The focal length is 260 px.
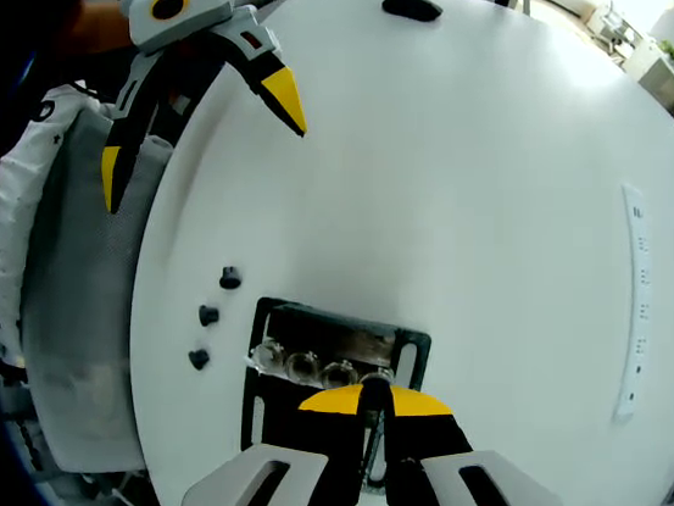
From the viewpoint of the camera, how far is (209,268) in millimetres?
219

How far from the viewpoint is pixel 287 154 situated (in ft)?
0.757

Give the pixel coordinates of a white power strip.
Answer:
(635, 307)

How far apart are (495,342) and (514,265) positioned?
0.066 metres

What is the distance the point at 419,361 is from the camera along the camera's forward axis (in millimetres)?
171

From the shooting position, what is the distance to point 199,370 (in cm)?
19.2

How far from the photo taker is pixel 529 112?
20.4 cm

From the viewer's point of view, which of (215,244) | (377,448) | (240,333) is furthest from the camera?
(215,244)

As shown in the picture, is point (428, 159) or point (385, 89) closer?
point (428, 159)

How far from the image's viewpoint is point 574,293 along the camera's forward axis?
0.524 feet

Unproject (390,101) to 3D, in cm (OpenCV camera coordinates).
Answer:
(4.9, -15.5, 22.8)

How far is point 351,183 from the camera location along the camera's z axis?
0.700ft

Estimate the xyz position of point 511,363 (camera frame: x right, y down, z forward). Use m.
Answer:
(0.138, 0.090, 0.160)

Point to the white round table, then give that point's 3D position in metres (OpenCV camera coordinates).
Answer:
(480, 173), at (0.125, -0.073, 0.198)

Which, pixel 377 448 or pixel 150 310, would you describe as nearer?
pixel 377 448

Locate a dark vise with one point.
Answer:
(263,317)

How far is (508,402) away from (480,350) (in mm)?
59

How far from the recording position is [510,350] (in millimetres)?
163

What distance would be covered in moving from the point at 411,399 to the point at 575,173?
0.286m

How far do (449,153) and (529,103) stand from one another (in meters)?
0.154
